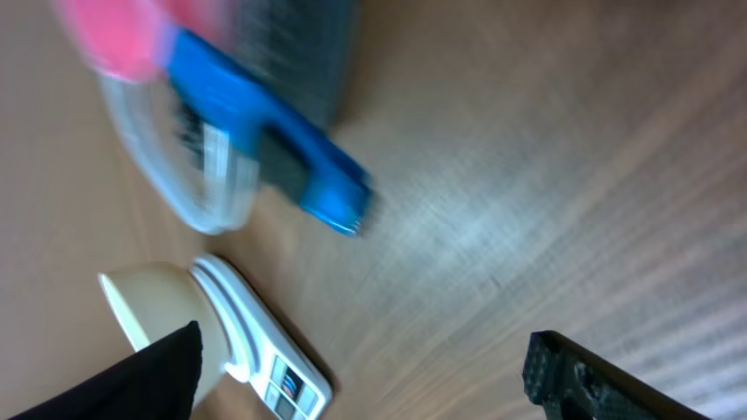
How far forward of the tool tip is the pink scoop, along the tool axis, in m?
Answer:
0.077 m or so.
I need to line up with the pink scoop. How far sideways, in m?
Answer:
From here, 0.090 m left.
